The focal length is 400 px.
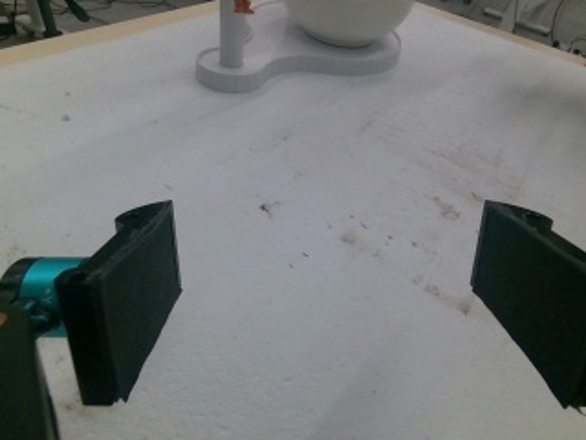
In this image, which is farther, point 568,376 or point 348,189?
point 348,189

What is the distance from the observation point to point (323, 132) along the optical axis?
0.972 ft

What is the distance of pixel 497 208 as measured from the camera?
4.09 inches

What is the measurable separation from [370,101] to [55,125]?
0.24m

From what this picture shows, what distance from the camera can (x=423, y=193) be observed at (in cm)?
25.9

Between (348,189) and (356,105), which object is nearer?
(348,189)

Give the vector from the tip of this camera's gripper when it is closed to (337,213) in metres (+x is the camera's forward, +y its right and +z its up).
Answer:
(0.120, 0.017, 0.010)

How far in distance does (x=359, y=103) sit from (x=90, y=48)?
24.0cm

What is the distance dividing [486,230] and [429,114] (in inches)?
10.16

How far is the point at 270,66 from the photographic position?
1.124 ft

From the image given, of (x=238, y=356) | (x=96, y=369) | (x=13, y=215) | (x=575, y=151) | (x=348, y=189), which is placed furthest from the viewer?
(x=575, y=151)

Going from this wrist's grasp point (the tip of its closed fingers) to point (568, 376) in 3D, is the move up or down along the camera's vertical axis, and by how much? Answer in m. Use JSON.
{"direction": "down", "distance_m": 0.024}

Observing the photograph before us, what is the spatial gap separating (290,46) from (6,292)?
349 mm

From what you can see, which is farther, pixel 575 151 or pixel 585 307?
pixel 575 151

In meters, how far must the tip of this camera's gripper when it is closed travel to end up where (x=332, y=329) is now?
0.08

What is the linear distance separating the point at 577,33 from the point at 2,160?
11.419 feet

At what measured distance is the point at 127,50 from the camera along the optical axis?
35.0 cm

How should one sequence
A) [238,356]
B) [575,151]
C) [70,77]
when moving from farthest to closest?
1. [575,151]
2. [70,77]
3. [238,356]

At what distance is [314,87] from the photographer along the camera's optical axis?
34.8 centimetres

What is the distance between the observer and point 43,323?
0.07m

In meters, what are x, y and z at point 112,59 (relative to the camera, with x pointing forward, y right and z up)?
(0.334, -0.154, 0.137)

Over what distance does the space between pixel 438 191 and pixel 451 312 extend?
9.7 centimetres

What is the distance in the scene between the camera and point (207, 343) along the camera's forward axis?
0.534 feet

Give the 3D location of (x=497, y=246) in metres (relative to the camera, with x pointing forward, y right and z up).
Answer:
(0.103, 0.053, -0.007)

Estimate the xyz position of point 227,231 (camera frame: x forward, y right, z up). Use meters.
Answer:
(0.210, -0.034, -0.006)

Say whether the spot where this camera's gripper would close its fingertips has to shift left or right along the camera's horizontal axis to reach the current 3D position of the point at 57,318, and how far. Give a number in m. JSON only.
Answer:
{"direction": "left", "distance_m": 0.053}

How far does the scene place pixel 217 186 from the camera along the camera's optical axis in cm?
23.5
